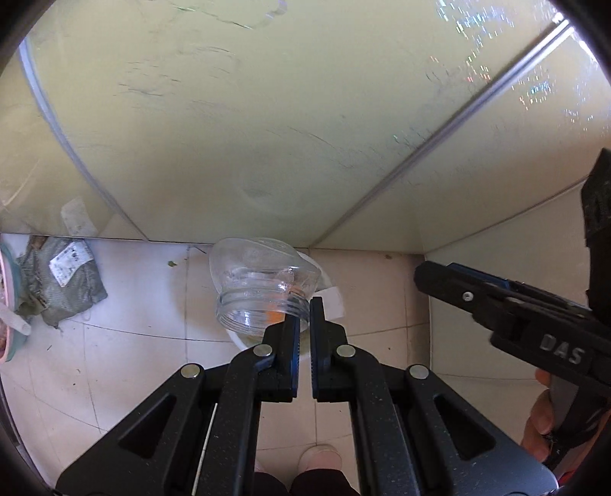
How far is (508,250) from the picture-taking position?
33.8 cm

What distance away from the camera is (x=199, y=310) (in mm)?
431

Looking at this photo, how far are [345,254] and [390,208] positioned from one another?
204 millimetres

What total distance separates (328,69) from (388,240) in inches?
16.14

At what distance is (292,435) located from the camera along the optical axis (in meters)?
0.41

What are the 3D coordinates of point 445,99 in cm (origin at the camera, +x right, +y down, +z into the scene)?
(11.9, -12.7, 14.7)

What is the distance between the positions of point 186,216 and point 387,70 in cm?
35.7

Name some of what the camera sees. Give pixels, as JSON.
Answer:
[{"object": "grey bag", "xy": [61, 278]}, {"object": "clear plastic jar", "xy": [260, 282]}, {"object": "glass door", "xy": [244, 133]}]

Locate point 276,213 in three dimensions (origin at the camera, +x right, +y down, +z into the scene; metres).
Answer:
(-0.048, -0.053, 0.372)

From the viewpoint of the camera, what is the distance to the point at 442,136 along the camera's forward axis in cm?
19.3

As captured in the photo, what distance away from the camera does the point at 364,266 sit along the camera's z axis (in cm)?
54.2

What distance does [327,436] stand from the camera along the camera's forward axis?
43.2 cm

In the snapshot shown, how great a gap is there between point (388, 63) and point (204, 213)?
33.2 cm

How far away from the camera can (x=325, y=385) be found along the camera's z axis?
2.56 inches

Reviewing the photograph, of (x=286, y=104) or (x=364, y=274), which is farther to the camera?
(x=364, y=274)

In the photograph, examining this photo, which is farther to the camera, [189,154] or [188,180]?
[188,180]

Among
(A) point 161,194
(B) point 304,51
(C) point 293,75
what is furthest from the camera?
(A) point 161,194

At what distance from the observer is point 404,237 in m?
0.48
